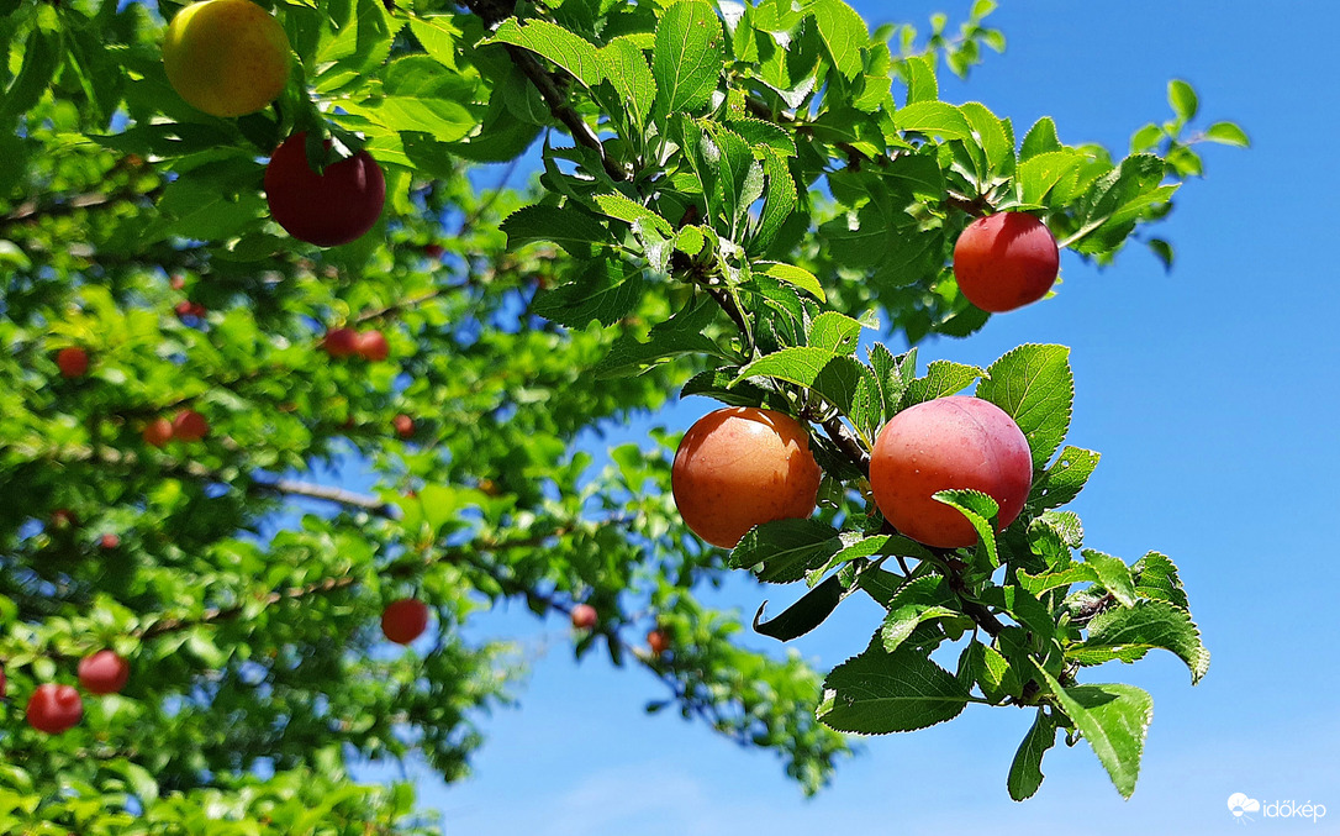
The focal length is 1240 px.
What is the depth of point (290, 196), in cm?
34.2
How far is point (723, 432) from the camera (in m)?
0.279
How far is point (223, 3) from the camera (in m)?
0.322
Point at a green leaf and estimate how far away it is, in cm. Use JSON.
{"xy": [890, 693], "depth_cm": 25.8}
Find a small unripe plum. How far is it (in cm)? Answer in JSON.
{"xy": [949, 464], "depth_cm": 24.0}
